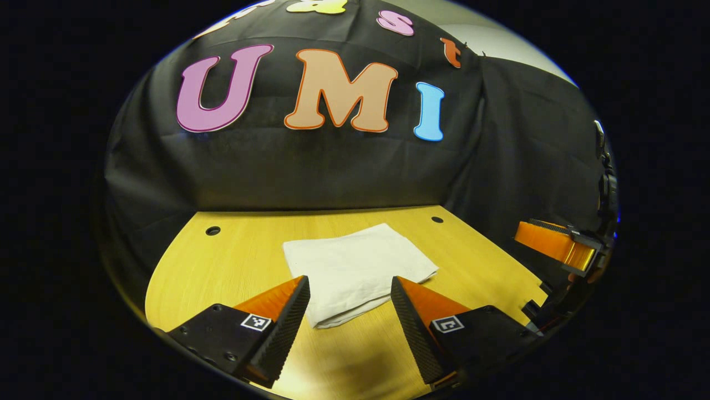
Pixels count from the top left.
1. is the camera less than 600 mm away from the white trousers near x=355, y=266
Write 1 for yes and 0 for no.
1
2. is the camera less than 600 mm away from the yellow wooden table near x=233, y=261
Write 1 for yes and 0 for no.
1
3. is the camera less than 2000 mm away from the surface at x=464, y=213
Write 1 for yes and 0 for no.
1
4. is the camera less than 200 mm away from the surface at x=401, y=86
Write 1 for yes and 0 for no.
0
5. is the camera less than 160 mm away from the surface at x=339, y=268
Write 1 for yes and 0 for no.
0
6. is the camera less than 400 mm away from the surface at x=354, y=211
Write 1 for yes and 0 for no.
0
